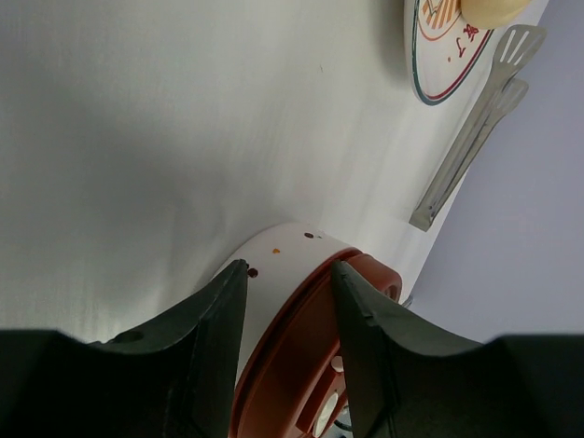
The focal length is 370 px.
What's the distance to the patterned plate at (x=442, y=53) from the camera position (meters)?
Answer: 0.262 m
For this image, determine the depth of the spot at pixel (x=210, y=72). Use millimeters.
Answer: 121 mm
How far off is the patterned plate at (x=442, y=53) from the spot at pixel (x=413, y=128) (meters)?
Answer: 0.064 m
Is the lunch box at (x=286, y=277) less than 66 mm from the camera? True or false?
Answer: false
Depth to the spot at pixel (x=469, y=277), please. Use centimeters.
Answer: 76.7 cm
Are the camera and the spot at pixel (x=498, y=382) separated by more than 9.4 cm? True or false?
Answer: false
